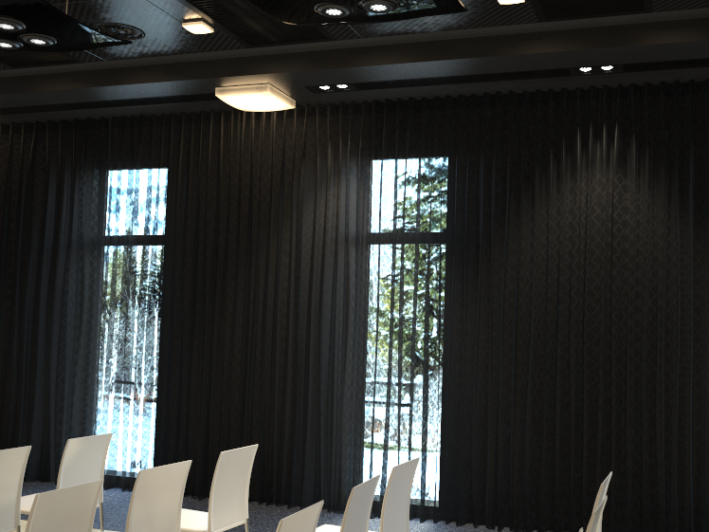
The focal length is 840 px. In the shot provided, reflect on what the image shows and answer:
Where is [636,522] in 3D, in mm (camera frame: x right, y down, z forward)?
(2100, 1907, 6121)

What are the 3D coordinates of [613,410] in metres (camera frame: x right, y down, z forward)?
(1.94, 1.08, 6.17)

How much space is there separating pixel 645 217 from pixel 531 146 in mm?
1070

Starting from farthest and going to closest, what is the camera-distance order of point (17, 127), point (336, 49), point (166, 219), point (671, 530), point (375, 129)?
1. point (17, 127)
2. point (166, 219)
3. point (375, 129)
4. point (336, 49)
5. point (671, 530)

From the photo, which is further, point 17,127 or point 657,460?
point 17,127

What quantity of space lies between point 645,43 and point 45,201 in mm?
5676

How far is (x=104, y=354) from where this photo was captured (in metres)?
7.90

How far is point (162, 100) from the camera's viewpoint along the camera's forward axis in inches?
301

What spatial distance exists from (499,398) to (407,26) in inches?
116

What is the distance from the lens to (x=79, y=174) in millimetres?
8211

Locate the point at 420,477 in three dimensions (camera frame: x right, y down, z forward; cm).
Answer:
(54, 172, 678)

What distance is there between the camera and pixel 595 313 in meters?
6.40

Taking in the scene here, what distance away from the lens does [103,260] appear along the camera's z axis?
8.08 meters

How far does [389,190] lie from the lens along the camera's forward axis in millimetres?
7044

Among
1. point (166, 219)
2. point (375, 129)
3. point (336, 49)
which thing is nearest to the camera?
point (336, 49)

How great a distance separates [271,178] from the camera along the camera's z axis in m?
7.40

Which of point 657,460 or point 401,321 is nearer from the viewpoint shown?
point 657,460

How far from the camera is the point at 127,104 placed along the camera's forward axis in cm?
783

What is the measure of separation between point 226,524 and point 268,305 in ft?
9.84

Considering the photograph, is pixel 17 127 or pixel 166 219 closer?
pixel 166 219

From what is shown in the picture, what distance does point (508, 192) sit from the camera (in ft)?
21.6

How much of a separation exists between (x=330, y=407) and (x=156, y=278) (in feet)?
6.83

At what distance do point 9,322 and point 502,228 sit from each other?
496 centimetres
